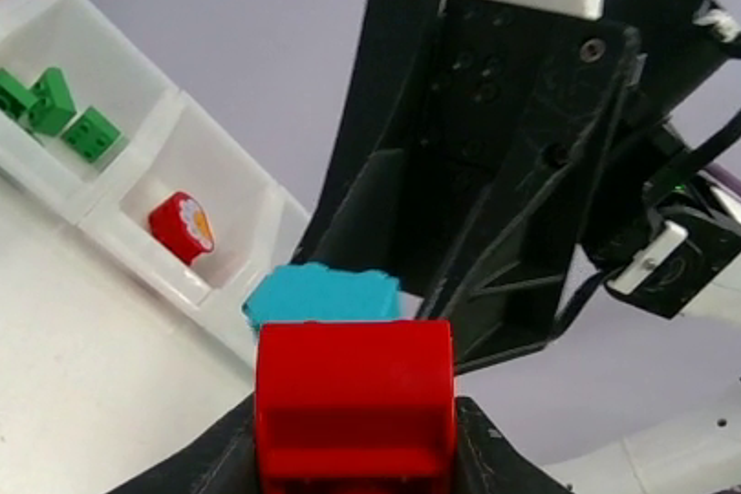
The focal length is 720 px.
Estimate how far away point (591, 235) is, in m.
0.315
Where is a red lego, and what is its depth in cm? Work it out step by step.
Pixel: (357, 397)
Edge pixels: (258, 455), (452, 455)
Size in pixels = 452 − 258 = 194 px
Real size ≈ 3.1 cm
Distance from the camera = focal length × real size ÷ size in pixels = 720 × 3.1 ÷ 194 = 11.5 cm
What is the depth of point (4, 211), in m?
0.485
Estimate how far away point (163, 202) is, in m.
0.641
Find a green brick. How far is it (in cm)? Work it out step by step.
Pixel: (92, 134)
Edge pixels: (75, 151), (107, 119)
Size in pixels = √((107 − 75)² + (151 − 119)²) = 45 px
Real size ≈ 3.7 cm
Distance from the camera = focal length × real size ÷ size in pixels = 720 × 3.7 ÷ 45 = 59.2 cm
